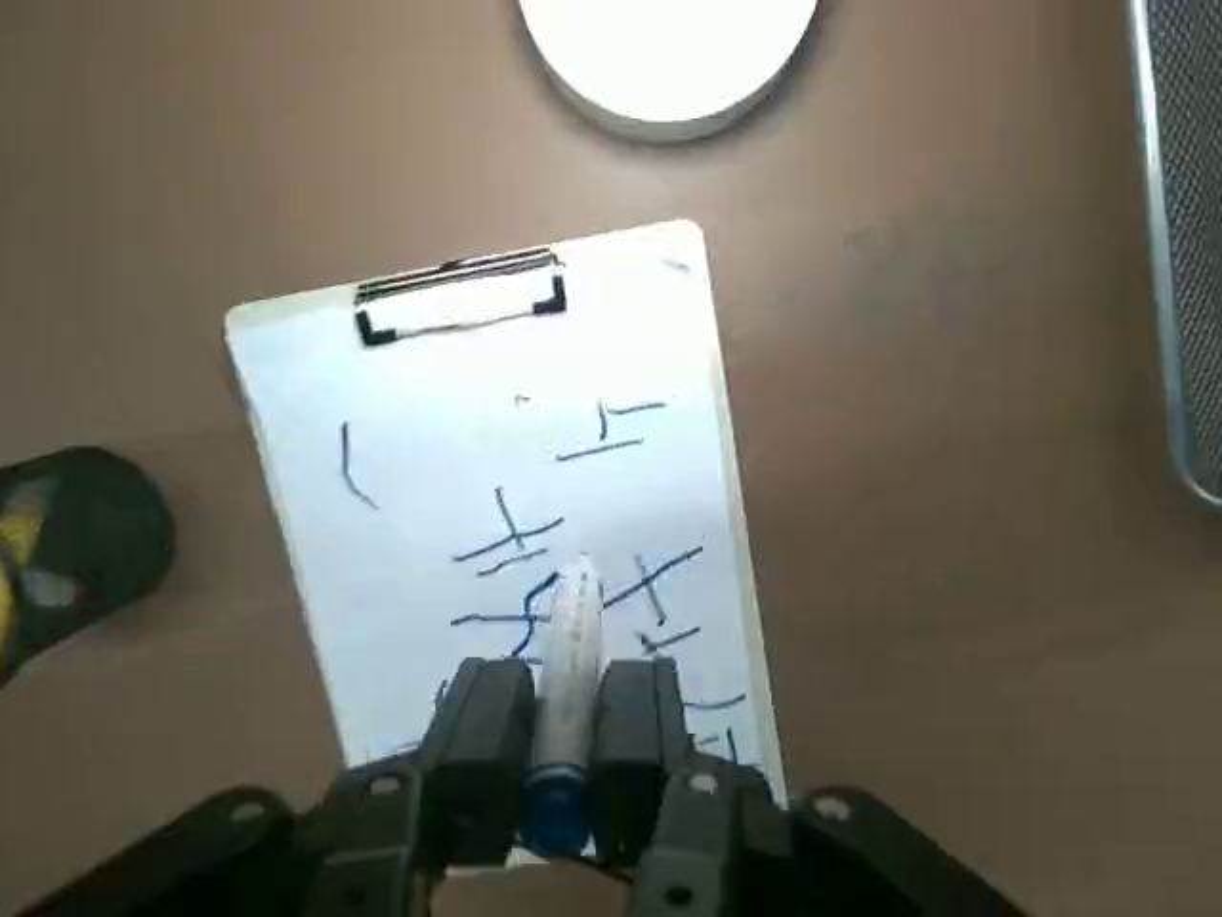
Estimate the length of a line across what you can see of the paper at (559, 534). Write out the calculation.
True size ≈ 21.8 cm
Endpoints: (298, 580), (738, 503)
Apparent size = √((738 - 298)² + (580 - 503)²) = 447 px
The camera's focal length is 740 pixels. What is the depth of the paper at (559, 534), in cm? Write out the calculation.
Distance from the camera = focal length × true size / apparent size = 740 × 21.8 / 447 = 36.1 cm
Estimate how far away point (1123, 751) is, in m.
0.372
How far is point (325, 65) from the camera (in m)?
0.319
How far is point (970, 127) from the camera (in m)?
0.315
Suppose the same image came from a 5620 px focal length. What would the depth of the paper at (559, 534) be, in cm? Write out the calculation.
Distance from the camera = focal length × true size / apparent size = 5620 × 21.8 / 447 = 274.1 cm
